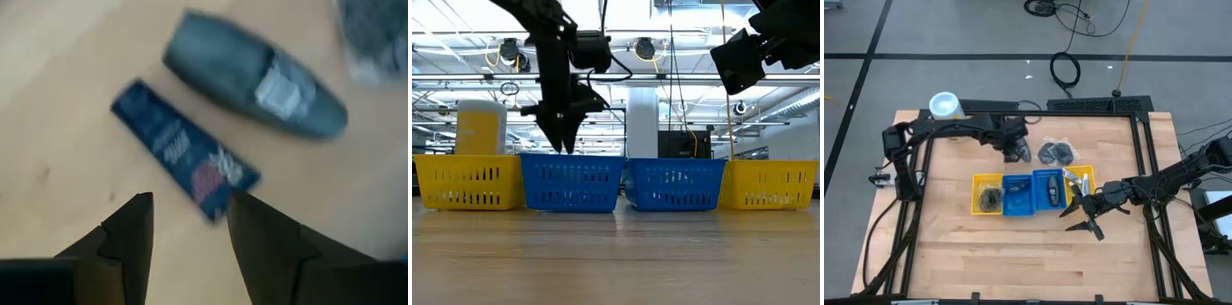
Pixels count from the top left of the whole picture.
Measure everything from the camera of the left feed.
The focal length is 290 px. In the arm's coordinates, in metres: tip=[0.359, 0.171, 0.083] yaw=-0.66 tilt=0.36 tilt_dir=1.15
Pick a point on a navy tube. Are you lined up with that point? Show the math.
Navy tube: at (181, 149)
Where the gripper would land: (188, 178)
Gap right in the image ≈ -0.003 m
Gap up in the image ≈ 0.018 m
Image right, in the arm's axes = (cos(yaw), sin(yaw)) = (cos(-0.66), sin(-0.66)) = (0.790, -0.613)
Image up, in the arm's axes = (-sin(yaw), cos(yaw)) = (0.613, 0.790)
Move = gap right × image right + gap up × image up = -0.003 × (0.790, -0.613) + 0.018 × (0.613, 0.790) = (0.009, 0.016) m
New position = tip + move = (0.359, 0.171) + (0.009, 0.016) = (0.368, 0.187) m
Length of the move = √(0.009² + 0.016²) = 0.018 m
Lined up (within 0.02 m)? 0.018 < 0.02, so yes
